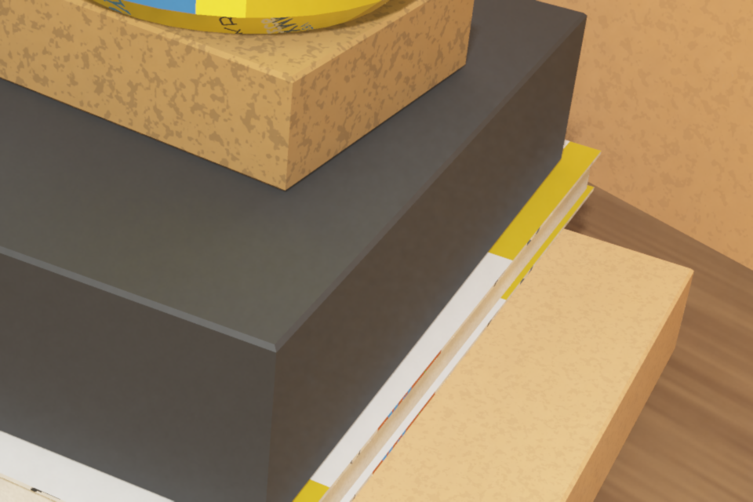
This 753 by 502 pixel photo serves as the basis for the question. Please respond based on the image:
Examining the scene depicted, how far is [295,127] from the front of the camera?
0.271 metres

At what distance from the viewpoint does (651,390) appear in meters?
0.366

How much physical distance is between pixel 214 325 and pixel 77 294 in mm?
26

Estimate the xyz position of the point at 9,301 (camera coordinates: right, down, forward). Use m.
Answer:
(-0.064, 0.009, 0.258)

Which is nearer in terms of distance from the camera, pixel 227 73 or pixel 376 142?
pixel 227 73

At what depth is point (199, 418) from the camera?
0.824ft

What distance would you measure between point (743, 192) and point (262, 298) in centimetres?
20.9

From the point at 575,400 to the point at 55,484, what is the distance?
4.53 inches

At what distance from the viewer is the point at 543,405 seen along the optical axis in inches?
12.53

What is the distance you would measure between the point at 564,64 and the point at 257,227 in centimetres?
12.0

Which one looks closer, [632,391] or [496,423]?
[496,423]

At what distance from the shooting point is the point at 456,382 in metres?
0.322

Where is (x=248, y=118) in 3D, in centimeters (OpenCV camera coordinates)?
(-2.4, -2.4, 27.3)

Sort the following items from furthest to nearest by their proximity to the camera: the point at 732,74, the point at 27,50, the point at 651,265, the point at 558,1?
the point at 558,1 → the point at 732,74 → the point at 651,265 → the point at 27,50

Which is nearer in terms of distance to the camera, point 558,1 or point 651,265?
point 651,265

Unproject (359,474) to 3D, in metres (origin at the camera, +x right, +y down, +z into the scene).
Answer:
(-0.003, 0.044, 0.291)

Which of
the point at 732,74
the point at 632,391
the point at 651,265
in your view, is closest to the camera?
the point at 632,391

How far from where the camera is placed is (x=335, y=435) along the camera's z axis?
10.97 inches

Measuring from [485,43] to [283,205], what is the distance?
0.295ft

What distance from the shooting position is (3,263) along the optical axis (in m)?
0.254

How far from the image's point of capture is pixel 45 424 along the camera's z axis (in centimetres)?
26.9

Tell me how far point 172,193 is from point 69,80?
0.039m

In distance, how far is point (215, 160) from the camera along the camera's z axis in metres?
0.282
